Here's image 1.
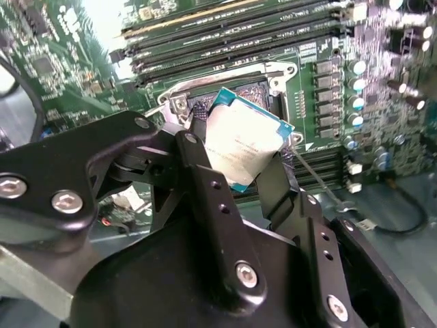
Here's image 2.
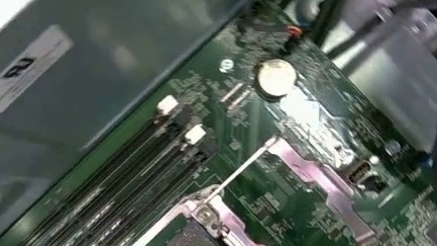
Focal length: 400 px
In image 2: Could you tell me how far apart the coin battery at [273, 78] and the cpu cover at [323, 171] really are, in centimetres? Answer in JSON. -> {"value_cm": 5.7}
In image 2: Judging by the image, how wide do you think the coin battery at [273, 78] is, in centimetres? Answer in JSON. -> {"value_cm": 2.2}
